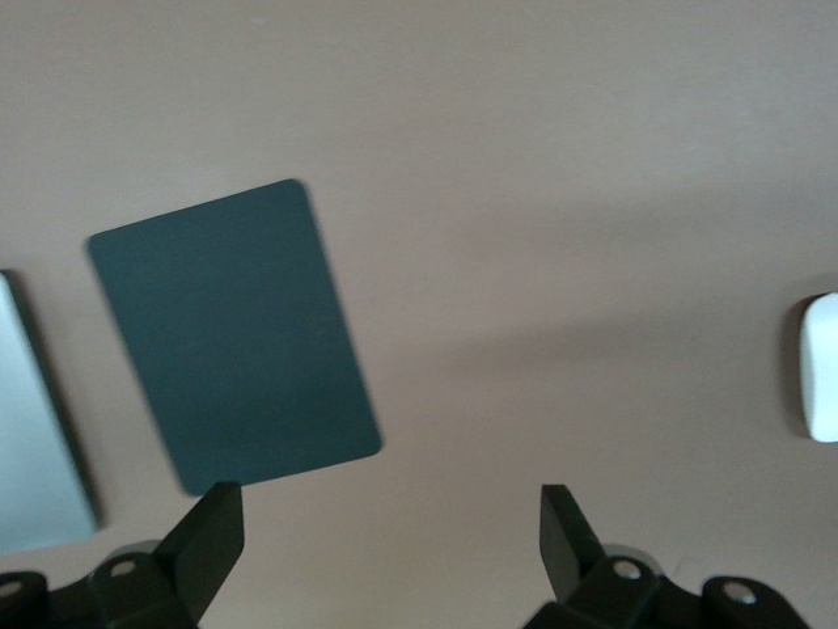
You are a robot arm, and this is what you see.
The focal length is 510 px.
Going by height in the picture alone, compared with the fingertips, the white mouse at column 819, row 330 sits higher.
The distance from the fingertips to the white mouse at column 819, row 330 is 0.342 meters.
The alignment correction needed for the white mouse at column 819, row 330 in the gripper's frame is 0.283 meters right and 0.039 meters up.
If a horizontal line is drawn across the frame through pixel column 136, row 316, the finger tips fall below it.
